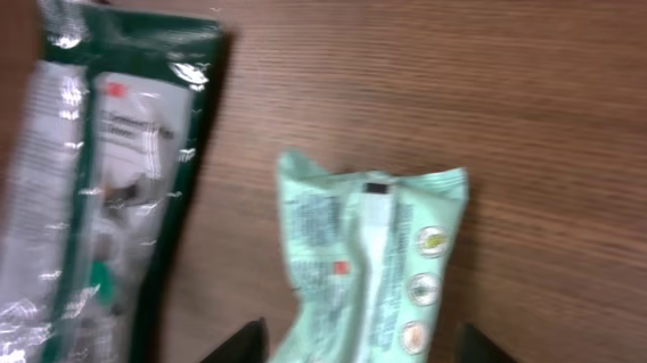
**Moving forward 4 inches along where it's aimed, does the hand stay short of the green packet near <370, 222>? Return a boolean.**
False

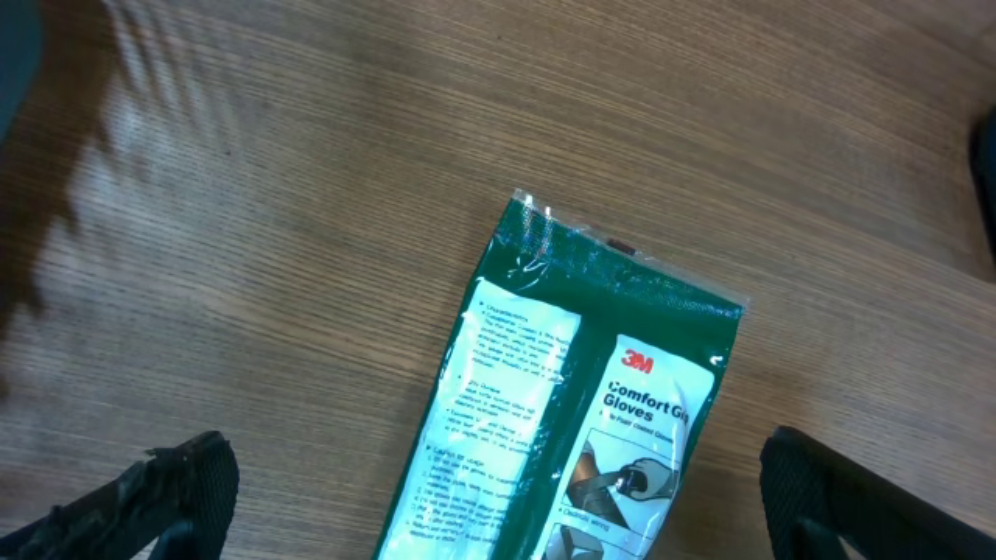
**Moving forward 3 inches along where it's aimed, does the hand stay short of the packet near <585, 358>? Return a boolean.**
True

